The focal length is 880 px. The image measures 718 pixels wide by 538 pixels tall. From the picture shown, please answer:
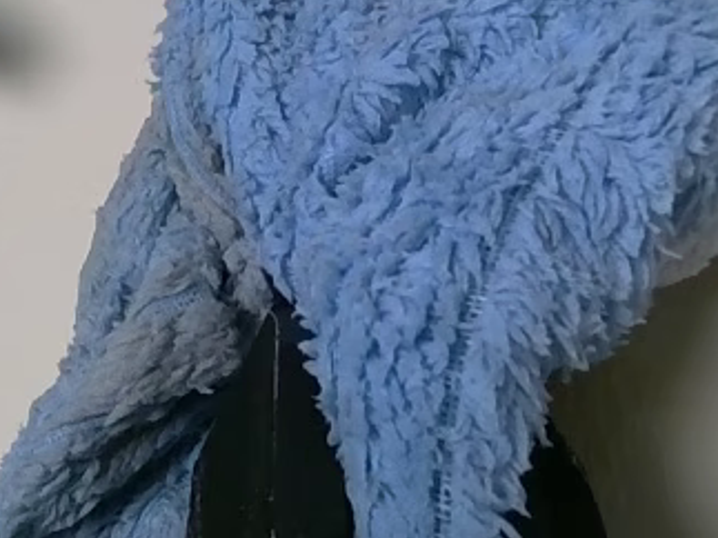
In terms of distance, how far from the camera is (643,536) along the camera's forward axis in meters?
0.119

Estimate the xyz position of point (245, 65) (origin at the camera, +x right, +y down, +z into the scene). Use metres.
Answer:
(-0.014, -0.026, 0.109)

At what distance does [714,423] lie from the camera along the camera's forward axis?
120 millimetres

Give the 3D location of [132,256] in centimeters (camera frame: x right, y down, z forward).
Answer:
(-3.1, -0.2, 11.7)

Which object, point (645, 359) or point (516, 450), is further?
point (645, 359)

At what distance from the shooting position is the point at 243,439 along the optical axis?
0.091m

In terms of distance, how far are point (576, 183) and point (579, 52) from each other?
0.018 meters

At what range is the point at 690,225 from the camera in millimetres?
98

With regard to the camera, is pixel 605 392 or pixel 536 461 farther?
pixel 605 392

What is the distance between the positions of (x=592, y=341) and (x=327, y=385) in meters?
0.027

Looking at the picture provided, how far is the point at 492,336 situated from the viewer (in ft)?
0.281

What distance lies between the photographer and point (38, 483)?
0.099 metres

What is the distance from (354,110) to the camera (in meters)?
0.103

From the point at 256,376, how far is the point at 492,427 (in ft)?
0.093

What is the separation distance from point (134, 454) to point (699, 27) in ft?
0.268

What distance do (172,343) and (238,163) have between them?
24mm

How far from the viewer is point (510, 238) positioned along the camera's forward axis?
0.090 metres

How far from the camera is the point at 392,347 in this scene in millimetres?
87

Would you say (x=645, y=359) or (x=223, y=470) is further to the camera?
(x=645, y=359)

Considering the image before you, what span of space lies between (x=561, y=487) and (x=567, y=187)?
0.100 ft

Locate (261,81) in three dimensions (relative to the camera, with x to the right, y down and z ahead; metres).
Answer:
(-0.012, -0.024, 0.109)
